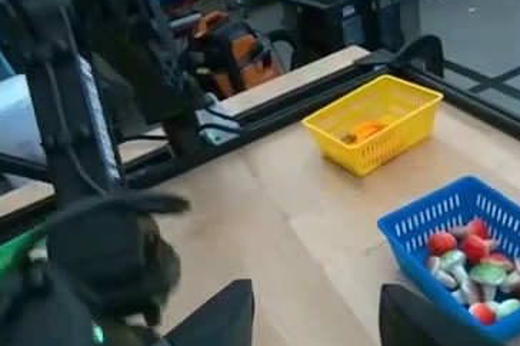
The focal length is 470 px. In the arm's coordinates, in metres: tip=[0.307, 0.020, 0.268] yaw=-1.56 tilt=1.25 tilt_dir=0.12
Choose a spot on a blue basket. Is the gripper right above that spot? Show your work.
Blue basket: pixel (489, 262)
Where the gripper would land: below the image
Gap right in the image: about 0.102 m
Gap up in the image: about 0.221 m
Image right, in the arm's axes = (cos(yaw), sin(yaw)) = (cos(-1.56), sin(-1.56)) = (0.011, -1.000)
Image up, in the arm's axes = (-sin(yaw), cos(yaw)) = (1.000, 0.011)
Move = gap right * image right + gap up * image up = 0.102 * (0.011, -1.000) + 0.221 * (1.000, 0.011) = (0.222, -0.100) m
Target = tip + move = (0.307, 0.020) + (0.222, -0.100) = (0.529, -0.080) m
Length of the move = sqrt(0.222^2 + (-0.100)^2) = 0.243 m
Lined up (within 0.02 m)? 0.243 >= 0.02, so no
